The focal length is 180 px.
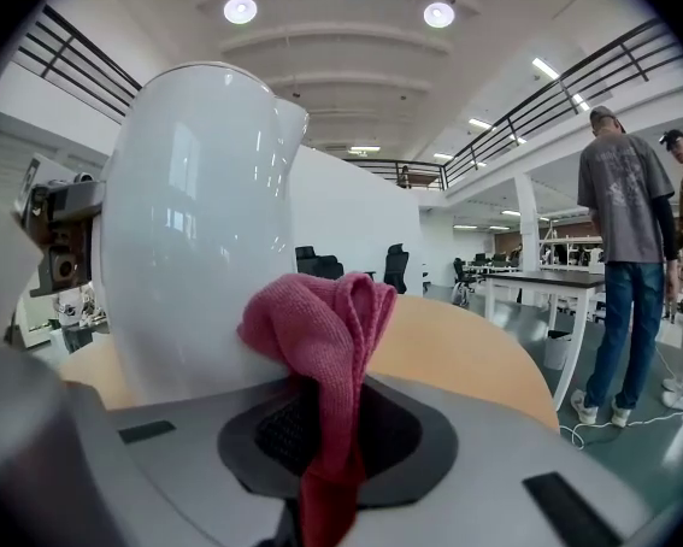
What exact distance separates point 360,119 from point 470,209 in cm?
489.4

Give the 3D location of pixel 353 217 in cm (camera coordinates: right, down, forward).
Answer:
(20.0, -94.0, 299.1)

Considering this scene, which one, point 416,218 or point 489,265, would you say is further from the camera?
point 489,265

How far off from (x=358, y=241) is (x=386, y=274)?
0.709 m

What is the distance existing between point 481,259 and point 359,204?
661.2 cm

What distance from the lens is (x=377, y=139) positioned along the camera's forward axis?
6533mm

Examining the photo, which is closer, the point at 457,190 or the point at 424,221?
the point at 457,190

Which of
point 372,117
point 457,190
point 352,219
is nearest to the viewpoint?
point 352,219

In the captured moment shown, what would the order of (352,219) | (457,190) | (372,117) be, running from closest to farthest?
(352,219) → (457,190) → (372,117)

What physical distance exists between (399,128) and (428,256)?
5.073 m

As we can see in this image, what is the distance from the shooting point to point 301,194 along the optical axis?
115.00 inches

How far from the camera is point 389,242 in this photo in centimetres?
305.5

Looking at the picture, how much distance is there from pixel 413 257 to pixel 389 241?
1.716 feet

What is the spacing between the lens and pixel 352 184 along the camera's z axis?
295.9 centimetres

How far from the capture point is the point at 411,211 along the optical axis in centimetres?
306.0

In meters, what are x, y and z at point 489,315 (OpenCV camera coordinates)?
(1.145, 0.310, 1.160)

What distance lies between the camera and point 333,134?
6.212m

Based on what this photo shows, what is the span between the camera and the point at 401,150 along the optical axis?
6.902 metres

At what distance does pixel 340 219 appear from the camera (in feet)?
9.778

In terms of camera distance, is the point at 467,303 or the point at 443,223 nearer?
the point at 467,303

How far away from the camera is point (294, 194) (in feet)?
9.566

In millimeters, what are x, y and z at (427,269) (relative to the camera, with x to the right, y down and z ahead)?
(2861, -155, 5782)

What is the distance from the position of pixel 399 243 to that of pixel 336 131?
611.5 cm
